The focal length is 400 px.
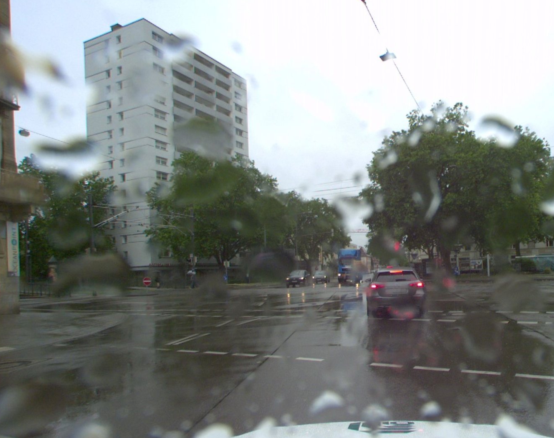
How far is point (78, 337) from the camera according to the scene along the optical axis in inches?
490

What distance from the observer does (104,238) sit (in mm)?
80748

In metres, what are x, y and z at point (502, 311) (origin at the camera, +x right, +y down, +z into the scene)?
(6.44, 2.58, 10.33)

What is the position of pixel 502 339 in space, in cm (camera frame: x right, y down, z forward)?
(437, 230, 695)

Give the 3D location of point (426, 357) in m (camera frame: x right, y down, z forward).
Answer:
(3.96, 3.62, 9.94)

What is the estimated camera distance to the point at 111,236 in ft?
274

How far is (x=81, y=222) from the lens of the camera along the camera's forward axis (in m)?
77.2

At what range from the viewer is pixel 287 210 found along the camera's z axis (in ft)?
226

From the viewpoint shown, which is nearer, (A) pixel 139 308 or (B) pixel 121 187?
(A) pixel 139 308

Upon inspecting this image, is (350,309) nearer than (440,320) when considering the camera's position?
No

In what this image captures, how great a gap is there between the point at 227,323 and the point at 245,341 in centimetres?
382

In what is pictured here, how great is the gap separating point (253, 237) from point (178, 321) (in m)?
32.1

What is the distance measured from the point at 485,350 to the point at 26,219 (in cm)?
1928

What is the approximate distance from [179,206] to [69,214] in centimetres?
1960

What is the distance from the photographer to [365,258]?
428 inches

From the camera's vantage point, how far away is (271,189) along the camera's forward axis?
72.8 m

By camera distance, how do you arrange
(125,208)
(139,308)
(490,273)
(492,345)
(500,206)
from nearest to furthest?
1. (492,345)
2. (139,308)
3. (500,206)
4. (490,273)
5. (125,208)

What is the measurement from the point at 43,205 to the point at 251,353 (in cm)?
1576

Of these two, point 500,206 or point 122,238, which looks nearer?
point 500,206

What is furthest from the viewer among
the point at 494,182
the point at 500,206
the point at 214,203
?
the point at 214,203

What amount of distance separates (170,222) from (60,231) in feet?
52.1

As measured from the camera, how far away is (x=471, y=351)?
596 centimetres

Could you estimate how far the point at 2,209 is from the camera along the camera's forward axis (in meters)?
19.5
